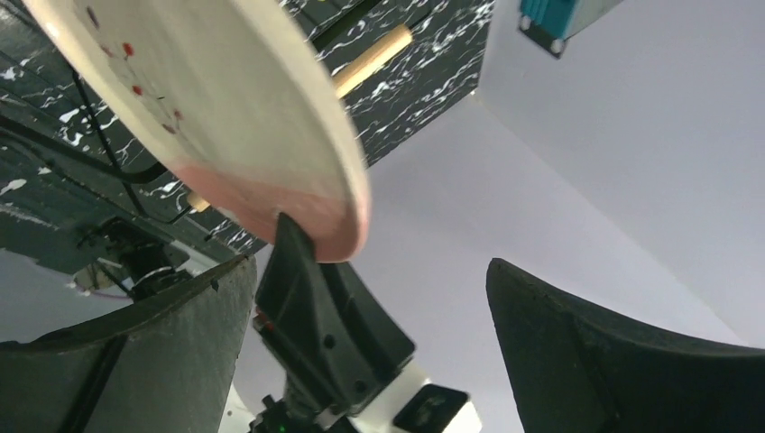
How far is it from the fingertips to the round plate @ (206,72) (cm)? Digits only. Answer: 10.3
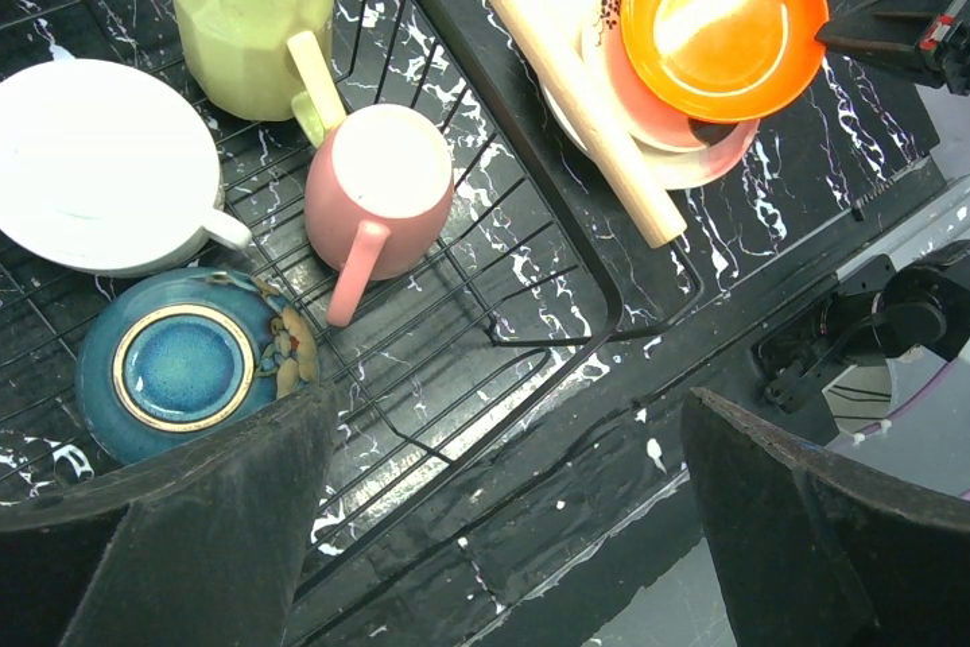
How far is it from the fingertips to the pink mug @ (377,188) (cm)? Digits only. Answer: 16.6
